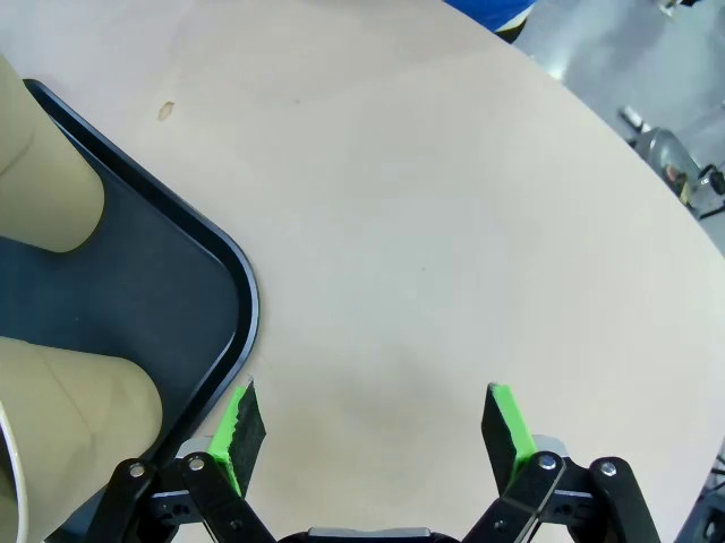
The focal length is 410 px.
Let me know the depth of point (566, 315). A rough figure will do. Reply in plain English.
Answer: Approximately 0.27 metres.
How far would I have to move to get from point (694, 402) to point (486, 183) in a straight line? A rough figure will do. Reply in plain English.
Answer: About 0.28 metres apart.
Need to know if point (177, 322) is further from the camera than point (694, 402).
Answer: Nope.
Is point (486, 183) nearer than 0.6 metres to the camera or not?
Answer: Yep.
